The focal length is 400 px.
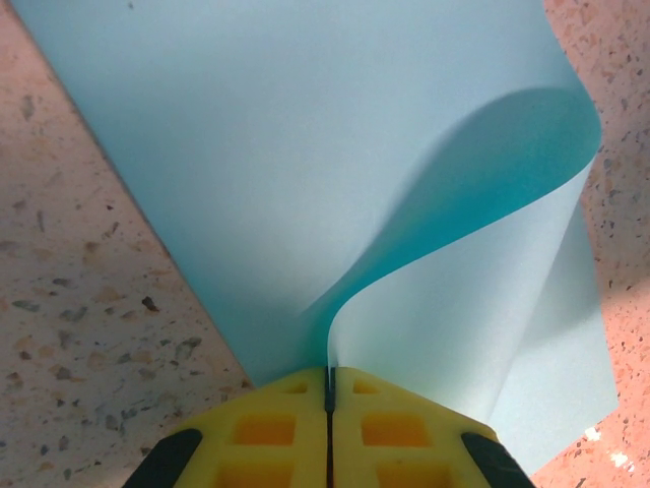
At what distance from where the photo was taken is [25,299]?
69mm

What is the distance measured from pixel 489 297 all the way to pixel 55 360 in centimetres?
9.6

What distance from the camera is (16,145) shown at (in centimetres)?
6.4

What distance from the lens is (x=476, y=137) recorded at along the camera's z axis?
9.2 centimetres

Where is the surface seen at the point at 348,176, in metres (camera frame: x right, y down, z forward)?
(0.005, -0.014, 0.083)

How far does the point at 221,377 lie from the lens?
0.279 feet

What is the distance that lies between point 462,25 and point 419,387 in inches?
3.39

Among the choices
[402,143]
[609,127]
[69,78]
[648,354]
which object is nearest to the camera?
[69,78]

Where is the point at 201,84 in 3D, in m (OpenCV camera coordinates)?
(-0.022, -0.029, 0.071)

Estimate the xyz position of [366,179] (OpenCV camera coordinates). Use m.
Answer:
(0.009, -0.014, 0.085)

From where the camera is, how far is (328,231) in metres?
0.09

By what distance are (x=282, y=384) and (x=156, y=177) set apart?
0.05m

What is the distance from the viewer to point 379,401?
0.240ft

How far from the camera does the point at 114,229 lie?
0.235 ft

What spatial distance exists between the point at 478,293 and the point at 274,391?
0.182 feet

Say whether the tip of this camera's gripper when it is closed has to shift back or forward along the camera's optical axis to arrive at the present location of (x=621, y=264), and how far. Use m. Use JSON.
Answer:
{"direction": "forward", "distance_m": 0.027}

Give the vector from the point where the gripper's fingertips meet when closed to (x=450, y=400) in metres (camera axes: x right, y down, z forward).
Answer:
(0.032, 0.008, 0.012)

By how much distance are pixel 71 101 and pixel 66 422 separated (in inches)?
2.37

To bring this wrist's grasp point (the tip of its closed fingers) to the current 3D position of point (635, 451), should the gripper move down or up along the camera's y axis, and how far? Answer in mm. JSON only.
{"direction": "down", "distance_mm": 43}

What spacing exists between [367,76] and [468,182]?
0.114ft

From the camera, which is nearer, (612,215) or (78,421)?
(78,421)

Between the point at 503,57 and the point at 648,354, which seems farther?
the point at 648,354

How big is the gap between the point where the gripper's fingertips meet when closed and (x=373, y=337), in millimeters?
16

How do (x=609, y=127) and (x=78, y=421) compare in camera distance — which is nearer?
(x=78, y=421)

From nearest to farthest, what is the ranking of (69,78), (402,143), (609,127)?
(69,78), (402,143), (609,127)

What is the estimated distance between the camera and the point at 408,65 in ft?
0.27

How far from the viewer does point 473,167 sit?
0.09 metres
